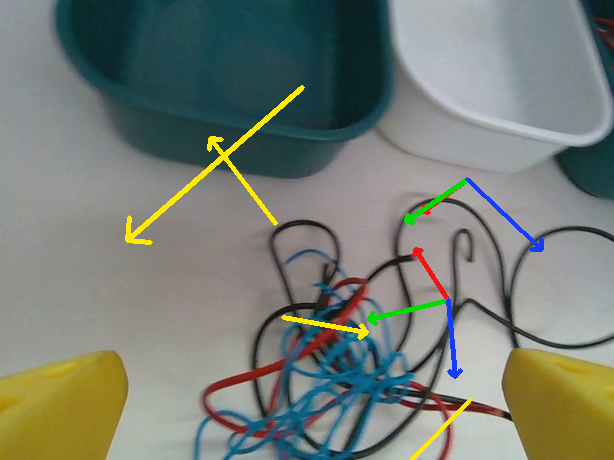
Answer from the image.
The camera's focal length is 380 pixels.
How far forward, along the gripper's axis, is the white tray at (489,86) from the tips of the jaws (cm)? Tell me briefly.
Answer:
Close to 27.8 cm.
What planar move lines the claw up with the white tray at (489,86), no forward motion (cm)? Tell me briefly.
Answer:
15.4 cm to the right and 4.3 cm up, then it's aligned.
